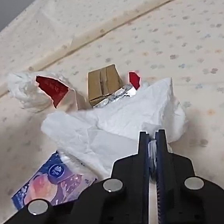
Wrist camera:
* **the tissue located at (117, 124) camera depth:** 15.5 centimetres
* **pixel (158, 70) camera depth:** 26.6 centimetres
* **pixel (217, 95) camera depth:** 21.1 centimetres
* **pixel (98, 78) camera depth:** 25.4 centimetres
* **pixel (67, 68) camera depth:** 34.5 centimetres
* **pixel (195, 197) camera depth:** 7.4 centimetres
